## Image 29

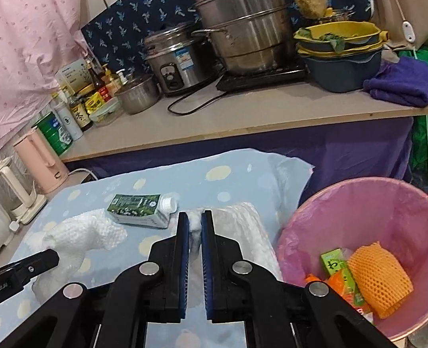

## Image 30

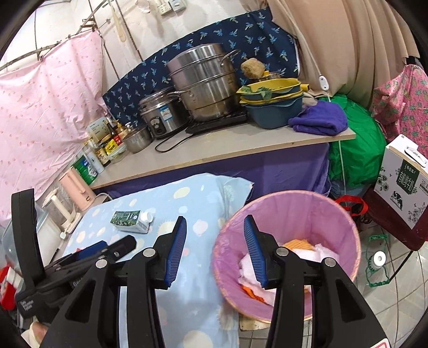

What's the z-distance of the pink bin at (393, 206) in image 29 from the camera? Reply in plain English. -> It's about 30.7 cm away.
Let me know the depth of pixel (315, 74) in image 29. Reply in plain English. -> 54.6 cm or so.
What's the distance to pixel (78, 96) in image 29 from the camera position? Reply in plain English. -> Close to 110.0 cm.
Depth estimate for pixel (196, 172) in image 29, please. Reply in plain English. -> 53.0 cm, roughly.
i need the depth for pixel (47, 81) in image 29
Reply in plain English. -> It's about 99.1 cm away.
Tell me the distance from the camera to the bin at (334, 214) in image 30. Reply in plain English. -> Its depth is about 24.1 cm.
